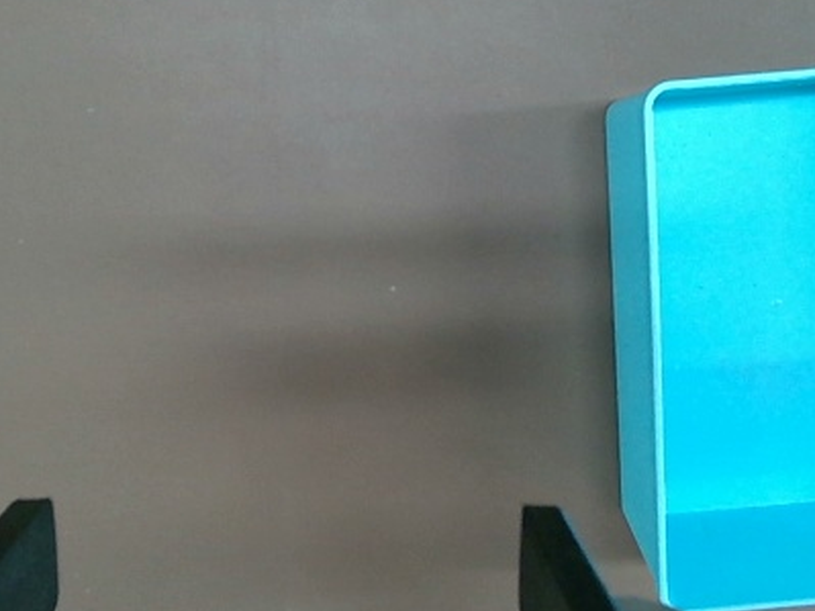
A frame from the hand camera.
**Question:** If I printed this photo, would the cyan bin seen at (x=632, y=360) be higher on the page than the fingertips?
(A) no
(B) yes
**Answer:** (B) yes

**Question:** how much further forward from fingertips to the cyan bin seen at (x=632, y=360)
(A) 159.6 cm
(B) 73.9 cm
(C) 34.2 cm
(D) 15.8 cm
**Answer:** (C) 34.2 cm

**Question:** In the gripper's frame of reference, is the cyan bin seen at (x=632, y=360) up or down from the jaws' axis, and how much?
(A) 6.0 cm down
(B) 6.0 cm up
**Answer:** (A) 6.0 cm down

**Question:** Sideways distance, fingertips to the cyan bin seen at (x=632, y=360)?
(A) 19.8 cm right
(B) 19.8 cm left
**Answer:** (A) 19.8 cm right

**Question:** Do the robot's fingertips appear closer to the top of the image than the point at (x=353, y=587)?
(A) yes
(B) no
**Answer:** (A) yes

